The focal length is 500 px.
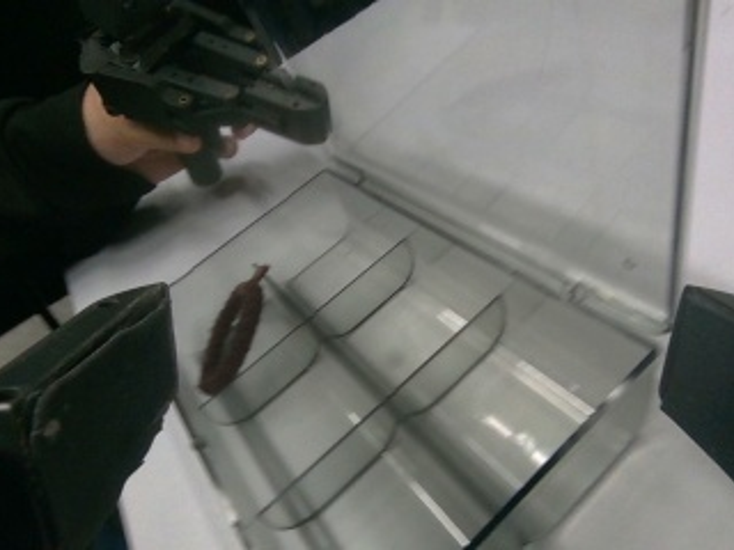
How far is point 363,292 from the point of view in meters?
0.256

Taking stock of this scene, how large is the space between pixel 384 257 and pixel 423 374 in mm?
78

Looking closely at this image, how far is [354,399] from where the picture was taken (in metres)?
0.214

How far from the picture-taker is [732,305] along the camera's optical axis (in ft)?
0.251

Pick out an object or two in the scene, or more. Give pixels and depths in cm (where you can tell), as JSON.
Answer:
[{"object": "lid", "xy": [524, 150]}, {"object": "box", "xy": [432, 390], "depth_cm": 20.4}, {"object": "ring", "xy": [230, 333]}]

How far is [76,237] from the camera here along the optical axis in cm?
37.2

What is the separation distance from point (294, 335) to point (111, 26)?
0.590 ft

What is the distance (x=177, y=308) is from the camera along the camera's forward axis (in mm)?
251

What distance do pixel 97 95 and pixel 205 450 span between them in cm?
23.5

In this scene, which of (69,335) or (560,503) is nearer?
(69,335)

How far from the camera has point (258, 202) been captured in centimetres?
35.6

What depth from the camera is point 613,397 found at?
131 mm

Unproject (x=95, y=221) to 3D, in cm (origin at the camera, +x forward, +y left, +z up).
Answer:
(36.6, 20.0, 4.0)

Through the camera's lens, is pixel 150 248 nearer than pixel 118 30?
No

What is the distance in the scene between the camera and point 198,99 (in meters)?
0.240

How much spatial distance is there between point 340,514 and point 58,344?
145 millimetres

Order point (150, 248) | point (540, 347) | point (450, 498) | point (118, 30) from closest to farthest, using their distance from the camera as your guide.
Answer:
point (450, 498)
point (540, 347)
point (118, 30)
point (150, 248)

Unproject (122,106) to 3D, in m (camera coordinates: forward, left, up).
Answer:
(0.250, 0.123, 0.085)
